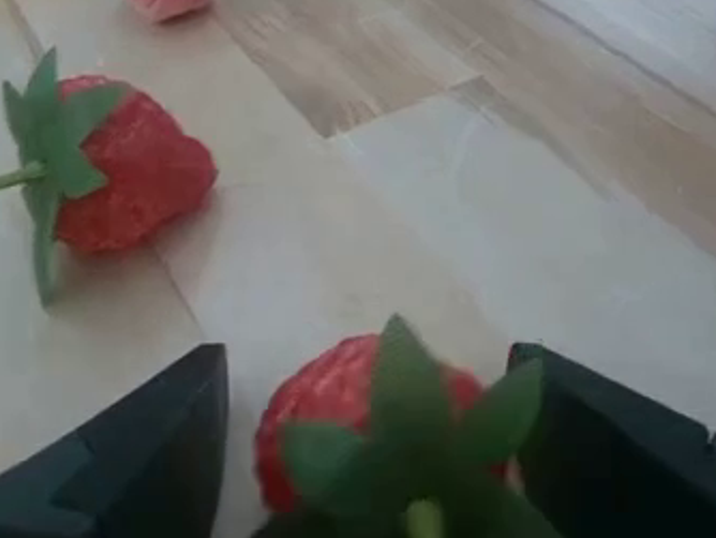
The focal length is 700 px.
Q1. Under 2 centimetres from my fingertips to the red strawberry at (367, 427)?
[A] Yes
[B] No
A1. [B]

